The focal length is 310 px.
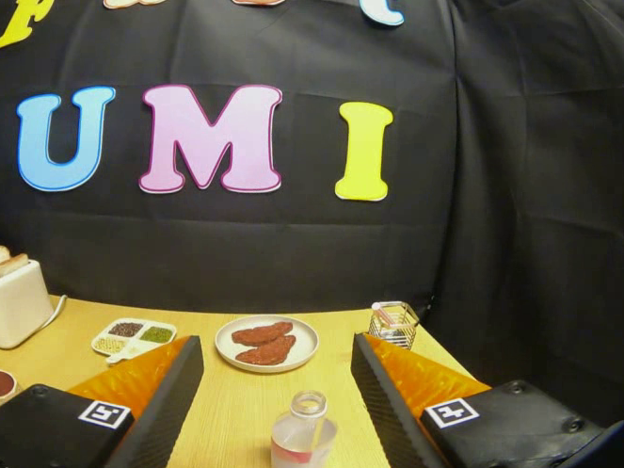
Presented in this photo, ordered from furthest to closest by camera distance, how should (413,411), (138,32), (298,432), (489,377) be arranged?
(489,377), (138,32), (298,432), (413,411)

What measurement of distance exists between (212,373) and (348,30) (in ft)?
3.242

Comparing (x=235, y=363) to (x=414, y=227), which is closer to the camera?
(x=235, y=363)

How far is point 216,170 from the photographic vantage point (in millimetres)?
684

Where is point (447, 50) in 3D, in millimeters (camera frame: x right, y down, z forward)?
(465, -668, 764)

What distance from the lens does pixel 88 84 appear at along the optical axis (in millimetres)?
545

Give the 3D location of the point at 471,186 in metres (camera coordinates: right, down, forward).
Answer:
(0.475, -0.150, 0.820)

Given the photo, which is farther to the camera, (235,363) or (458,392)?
(235,363)

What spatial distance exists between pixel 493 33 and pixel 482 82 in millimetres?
213

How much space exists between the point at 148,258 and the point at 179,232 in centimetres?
11.5

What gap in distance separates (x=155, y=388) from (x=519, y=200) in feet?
2.897

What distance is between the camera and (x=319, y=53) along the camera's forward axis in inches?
26.71

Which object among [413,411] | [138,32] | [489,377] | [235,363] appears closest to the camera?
[413,411]

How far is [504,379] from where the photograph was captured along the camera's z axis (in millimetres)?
677

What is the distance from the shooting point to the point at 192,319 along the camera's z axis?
0.653m

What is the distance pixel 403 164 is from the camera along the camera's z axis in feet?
2.625

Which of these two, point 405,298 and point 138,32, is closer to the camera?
point 138,32

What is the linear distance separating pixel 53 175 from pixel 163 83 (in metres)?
0.400

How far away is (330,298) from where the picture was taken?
2.704 ft

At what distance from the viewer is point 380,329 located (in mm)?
575

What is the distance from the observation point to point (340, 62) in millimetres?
697

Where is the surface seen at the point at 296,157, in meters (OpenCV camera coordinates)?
(-0.035, -0.211, 0.725)

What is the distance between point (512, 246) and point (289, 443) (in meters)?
0.778
